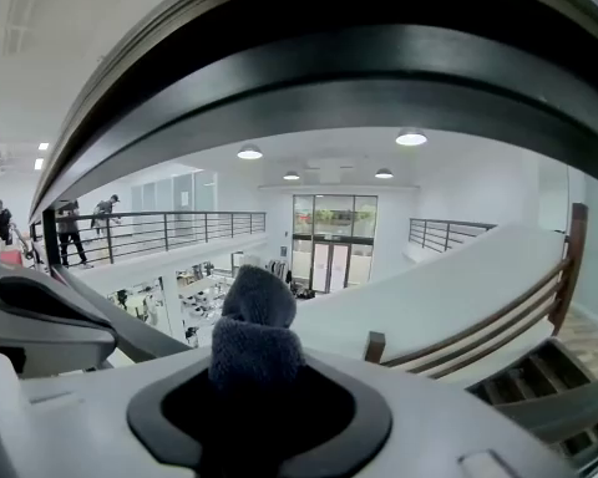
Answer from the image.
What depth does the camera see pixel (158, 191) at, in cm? 568.7 cm
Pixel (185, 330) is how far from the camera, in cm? 390.0 cm
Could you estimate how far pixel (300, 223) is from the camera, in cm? 808.2 cm
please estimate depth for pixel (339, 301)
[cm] 157.3 cm
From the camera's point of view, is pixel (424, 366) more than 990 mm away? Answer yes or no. yes
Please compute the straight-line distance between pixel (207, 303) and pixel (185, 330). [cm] 100.8 cm
